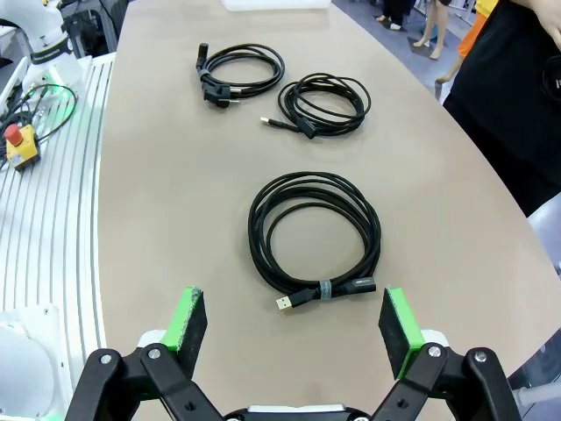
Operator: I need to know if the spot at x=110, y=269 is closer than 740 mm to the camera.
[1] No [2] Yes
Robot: [2] Yes
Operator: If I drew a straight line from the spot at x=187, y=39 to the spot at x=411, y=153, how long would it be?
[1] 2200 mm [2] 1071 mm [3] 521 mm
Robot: [3] 521 mm
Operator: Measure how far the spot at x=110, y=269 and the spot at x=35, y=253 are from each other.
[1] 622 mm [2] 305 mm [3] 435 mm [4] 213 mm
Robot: [2] 305 mm
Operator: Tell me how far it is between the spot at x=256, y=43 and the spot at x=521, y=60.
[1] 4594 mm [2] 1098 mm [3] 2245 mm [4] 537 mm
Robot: [4] 537 mm
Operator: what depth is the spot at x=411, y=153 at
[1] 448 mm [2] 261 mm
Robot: [1] 448 mm
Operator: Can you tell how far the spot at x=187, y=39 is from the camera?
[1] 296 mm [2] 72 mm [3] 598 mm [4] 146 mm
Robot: [3] 598 mm
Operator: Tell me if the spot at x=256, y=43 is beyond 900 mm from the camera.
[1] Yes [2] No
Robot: [2] No
